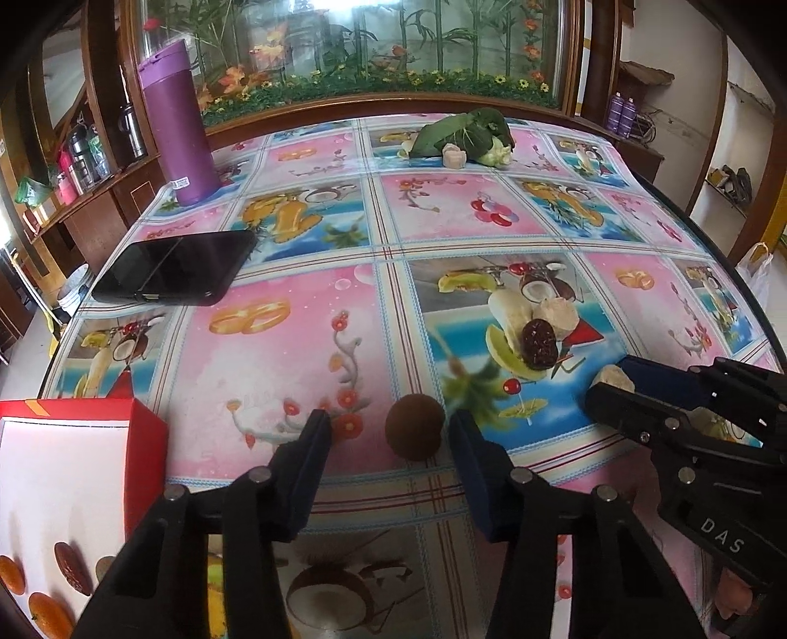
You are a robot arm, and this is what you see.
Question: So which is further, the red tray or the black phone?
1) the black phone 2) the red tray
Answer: 1) the black phone

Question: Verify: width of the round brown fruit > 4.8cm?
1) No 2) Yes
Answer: 1) No

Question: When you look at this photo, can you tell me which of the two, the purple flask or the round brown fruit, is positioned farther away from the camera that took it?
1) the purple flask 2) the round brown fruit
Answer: 1) the purple flask

